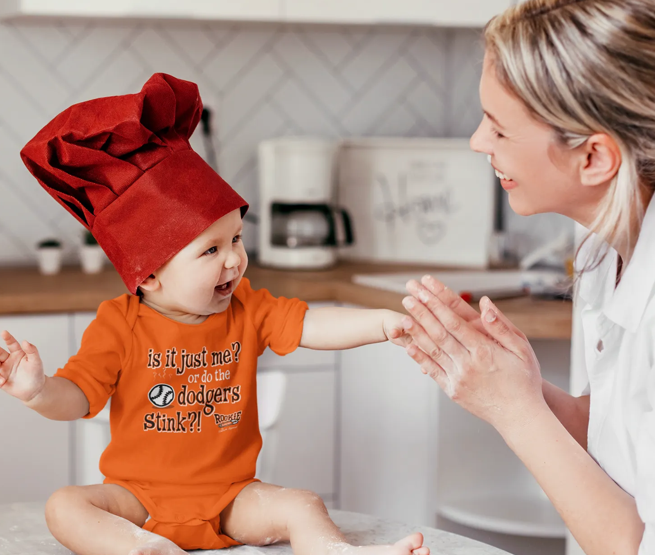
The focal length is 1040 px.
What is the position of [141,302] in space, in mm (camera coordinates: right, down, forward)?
(-236, 32, 1326)

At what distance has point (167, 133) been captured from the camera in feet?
4.26

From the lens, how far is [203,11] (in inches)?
100

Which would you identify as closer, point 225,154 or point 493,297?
point 493,297

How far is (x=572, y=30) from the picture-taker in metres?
1.09

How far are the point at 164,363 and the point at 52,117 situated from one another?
172cm

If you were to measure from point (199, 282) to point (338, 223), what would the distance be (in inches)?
63.4

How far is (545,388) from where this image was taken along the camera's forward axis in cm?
141

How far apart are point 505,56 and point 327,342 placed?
438mm

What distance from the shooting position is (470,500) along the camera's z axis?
238 cm

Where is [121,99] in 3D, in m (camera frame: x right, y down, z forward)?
(-0.24, -0.21, 1.23)

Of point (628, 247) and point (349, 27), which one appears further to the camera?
point (349, 27)

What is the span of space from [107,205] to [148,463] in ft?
1.04

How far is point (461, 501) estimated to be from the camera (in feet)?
7.77

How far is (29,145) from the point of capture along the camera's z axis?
1220mm

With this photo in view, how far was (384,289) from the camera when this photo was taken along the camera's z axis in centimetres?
242

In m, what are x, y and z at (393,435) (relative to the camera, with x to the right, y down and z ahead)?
(0.15, 0.37, 2.41)

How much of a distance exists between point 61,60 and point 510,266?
135cm

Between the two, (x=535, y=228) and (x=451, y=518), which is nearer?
(x=451, y=518)

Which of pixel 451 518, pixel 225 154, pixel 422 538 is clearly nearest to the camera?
pixel 422 538

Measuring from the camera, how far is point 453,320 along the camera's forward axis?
117 centimetres

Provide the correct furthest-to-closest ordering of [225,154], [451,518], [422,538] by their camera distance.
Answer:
[225,154], [451,518], [422,538]

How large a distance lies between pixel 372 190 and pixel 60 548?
6.00 feet
